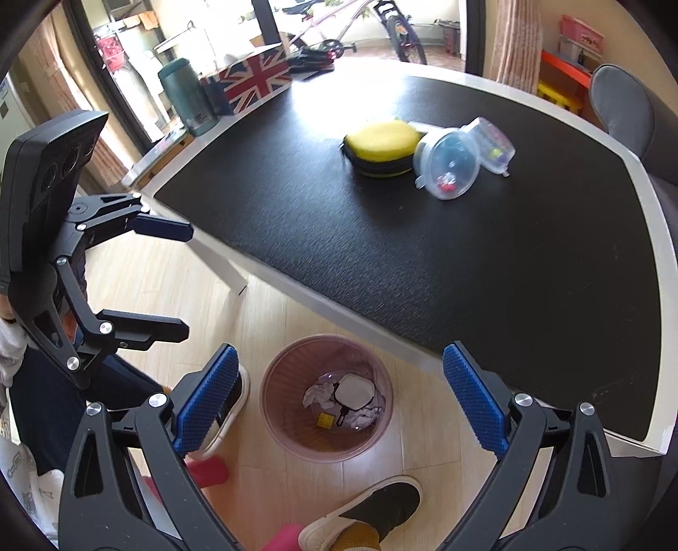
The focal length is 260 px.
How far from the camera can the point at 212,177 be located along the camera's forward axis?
0.284 m

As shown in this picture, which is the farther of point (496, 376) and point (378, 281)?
point (378, 281)

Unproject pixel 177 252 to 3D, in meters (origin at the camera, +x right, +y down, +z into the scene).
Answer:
(-0.632, -0.086, 0.879)

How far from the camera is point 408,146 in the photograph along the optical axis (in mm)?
205

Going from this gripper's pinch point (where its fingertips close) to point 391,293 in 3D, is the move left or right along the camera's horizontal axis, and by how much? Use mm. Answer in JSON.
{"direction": "right", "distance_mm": 34}

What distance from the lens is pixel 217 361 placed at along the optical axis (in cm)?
9.4

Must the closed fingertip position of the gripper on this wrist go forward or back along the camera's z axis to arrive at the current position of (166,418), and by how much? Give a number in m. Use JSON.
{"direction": "back", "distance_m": 0.068}

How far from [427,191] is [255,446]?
0.638 metres

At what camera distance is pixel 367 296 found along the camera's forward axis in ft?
0.563

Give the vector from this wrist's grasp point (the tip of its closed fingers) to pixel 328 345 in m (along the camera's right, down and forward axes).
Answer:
(-0.019, 0.088, 0.319)

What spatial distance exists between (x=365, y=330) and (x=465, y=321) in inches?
2.63

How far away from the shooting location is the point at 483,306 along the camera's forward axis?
0.153 m

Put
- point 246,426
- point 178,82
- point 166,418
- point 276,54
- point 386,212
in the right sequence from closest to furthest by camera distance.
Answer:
point 166,418
point 386,212
point 178,82
point 276,54
point 246,426

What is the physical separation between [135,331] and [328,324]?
0.555 meters

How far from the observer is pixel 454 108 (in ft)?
0.936

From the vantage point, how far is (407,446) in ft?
1.531

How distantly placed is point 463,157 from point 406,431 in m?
0.537

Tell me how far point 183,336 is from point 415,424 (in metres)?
0.533

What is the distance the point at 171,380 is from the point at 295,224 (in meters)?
0.727

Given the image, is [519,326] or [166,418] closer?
[166,418]

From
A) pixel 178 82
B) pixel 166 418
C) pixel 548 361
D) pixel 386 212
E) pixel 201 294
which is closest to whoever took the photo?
pixel 166 418

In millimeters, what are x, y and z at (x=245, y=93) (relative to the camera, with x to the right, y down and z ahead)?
(-173, -336, 376)

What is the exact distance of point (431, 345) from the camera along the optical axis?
5.81 inches

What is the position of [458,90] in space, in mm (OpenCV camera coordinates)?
(198, -304, 318)

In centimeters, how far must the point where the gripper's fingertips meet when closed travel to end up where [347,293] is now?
5.2

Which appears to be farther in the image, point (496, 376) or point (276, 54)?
point (276, 54)

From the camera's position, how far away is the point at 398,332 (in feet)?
0.512
